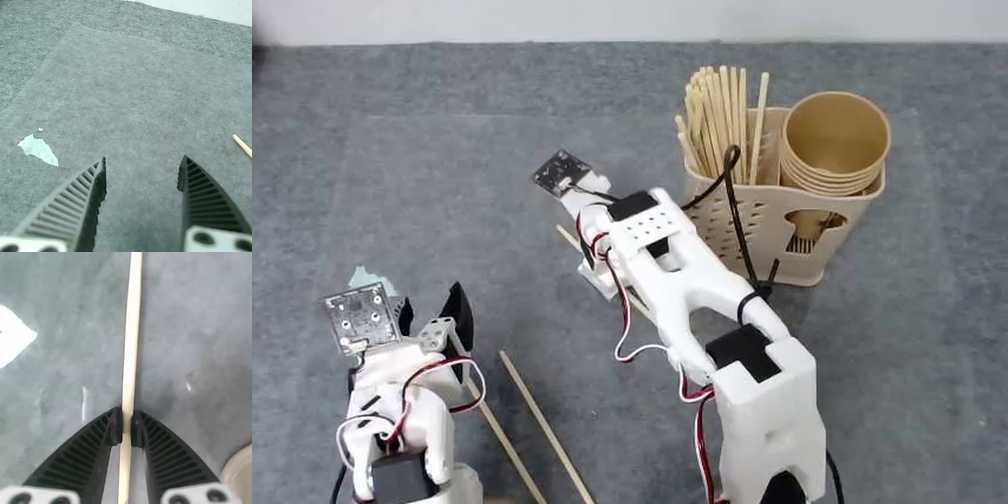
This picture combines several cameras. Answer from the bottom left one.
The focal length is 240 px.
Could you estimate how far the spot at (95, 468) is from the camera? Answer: ~8.9 cm
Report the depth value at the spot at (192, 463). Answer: ~8.8 cm
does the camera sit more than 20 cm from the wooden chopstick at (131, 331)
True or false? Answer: false
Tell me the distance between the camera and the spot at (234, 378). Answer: ~11.8 cm
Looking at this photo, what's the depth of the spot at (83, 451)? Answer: ~9.6 cm
